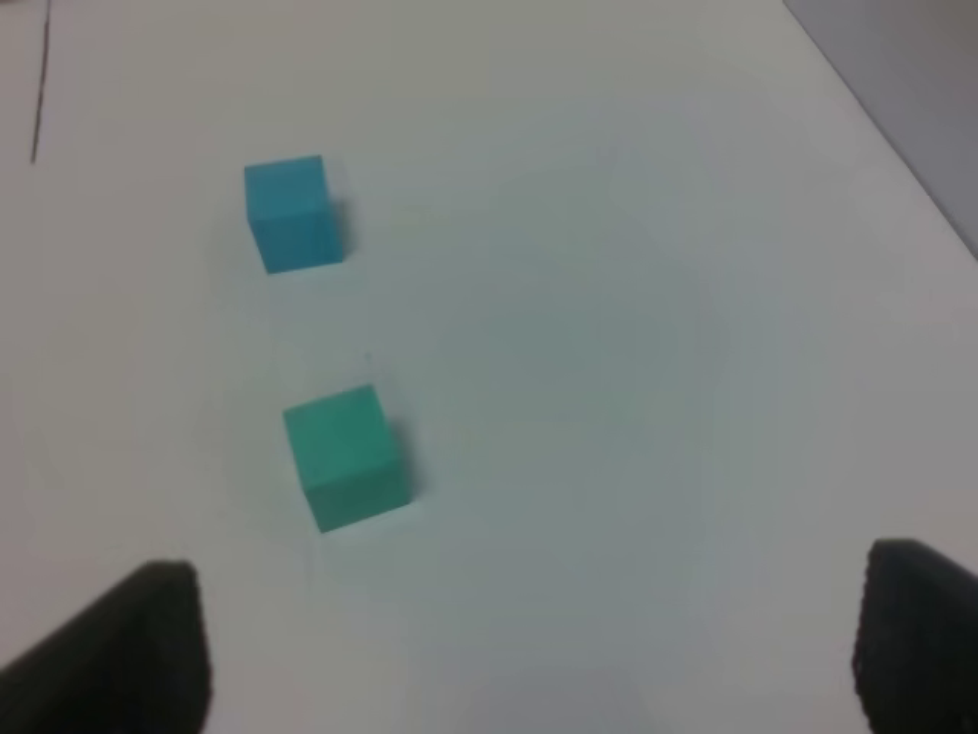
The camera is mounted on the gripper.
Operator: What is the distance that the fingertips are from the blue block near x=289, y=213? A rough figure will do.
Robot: 13 in.
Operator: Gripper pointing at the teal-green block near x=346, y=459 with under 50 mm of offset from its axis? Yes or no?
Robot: No.
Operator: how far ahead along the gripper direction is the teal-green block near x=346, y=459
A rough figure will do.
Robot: 8 in.
